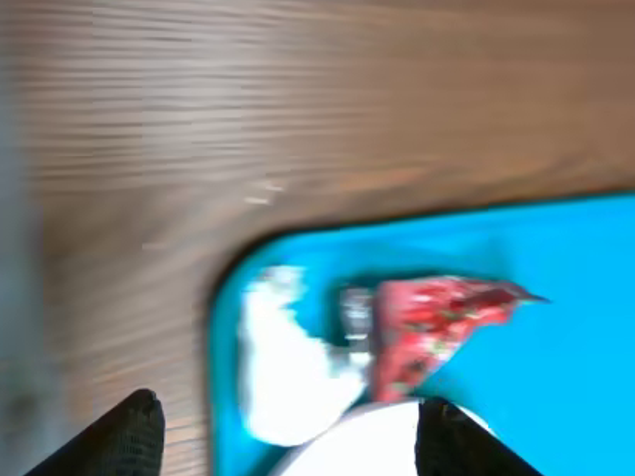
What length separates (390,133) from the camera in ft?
0.868

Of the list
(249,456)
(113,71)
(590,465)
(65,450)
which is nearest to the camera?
(65,450)

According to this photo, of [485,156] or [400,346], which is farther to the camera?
[485,156]

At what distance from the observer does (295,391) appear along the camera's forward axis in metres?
0.244

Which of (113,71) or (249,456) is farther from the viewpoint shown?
(249,456)

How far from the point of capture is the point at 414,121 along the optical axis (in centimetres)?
26.9

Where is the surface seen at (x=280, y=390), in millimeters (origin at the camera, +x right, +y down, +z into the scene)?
(-18, 73, 240)

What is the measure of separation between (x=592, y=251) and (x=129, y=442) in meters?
0.353

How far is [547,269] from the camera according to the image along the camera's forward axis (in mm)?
338

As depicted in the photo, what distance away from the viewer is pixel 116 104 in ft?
0.676

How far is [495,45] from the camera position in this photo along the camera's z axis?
0.915 ft

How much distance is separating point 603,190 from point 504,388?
5.89 inches

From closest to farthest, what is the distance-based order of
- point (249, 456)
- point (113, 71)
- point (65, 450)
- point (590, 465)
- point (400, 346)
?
point (65, 450), point (113, 71), point (400, 346), point (249, 456), point (590, 465)

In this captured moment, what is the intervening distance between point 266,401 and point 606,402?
0.309 m

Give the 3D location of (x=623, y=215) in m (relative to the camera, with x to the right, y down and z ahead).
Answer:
(0.212, -0.016, 0.357)

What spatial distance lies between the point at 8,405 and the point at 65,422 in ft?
0.094

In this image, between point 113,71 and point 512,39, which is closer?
point 113,71

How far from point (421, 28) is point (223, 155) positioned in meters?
0.121

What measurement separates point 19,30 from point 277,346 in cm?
17.0

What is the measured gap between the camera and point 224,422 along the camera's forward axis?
25.3 cm

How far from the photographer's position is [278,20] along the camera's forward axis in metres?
0.226

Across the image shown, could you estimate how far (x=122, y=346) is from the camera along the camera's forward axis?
23.2 centimetres

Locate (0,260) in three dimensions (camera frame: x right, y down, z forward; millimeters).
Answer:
(-130, 9, 199)
